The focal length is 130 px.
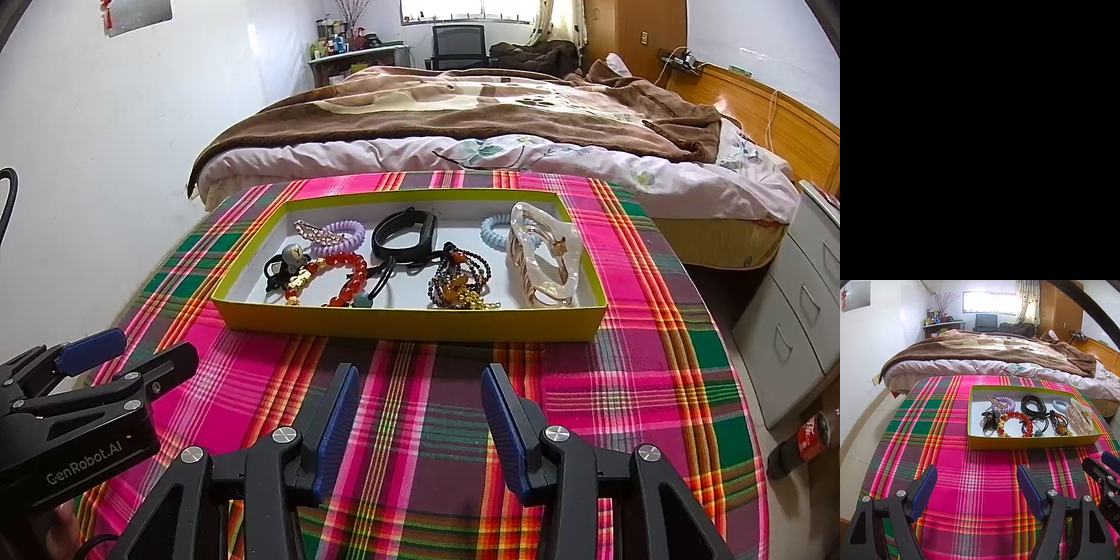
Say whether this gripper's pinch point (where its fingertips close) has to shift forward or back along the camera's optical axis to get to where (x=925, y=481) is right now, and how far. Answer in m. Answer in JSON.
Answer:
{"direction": "back", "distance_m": 0.045}

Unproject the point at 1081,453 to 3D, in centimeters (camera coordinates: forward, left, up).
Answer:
(19.7, -20.0, -6.0)

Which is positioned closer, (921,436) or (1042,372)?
(921,436)

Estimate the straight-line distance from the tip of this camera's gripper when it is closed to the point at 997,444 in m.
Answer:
0.073

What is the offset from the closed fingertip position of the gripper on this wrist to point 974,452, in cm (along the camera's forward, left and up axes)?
(7.5, 0.5, -0.6)

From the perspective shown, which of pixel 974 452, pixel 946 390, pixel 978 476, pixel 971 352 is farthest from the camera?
pixel 971 352

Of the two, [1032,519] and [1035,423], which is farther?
[1035,423]

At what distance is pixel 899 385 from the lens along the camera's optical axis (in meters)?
0.656

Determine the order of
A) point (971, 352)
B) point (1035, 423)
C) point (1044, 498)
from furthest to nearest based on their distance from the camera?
point (971, 352) → point (1035, 423) → point (1044, 498)

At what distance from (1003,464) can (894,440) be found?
202 millimetres

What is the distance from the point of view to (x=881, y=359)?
3.653 ft

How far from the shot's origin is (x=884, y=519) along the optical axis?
0.108 metres

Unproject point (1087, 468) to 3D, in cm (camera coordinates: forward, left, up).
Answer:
(11.0, -12.8, -5.4)

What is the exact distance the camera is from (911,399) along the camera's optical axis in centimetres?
31.2

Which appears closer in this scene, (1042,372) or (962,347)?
(1042,372)

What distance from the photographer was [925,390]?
34.4 cm

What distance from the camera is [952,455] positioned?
197mm

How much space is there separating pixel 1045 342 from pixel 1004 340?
0.795 meters

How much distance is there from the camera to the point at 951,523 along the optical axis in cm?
12.2

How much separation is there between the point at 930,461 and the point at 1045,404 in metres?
0.284

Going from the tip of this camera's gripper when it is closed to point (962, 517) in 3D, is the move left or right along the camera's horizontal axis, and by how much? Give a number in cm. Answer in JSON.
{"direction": "left", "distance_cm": 1.9}

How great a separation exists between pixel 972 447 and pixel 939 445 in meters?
0.057

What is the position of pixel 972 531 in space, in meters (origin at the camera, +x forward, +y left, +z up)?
(0.116, 0.008, -0.131)

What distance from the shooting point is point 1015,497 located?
15.0 cm

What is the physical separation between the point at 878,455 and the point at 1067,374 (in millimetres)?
947

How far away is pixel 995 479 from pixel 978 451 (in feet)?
0.180

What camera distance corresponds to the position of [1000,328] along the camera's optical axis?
206.9 centimetres
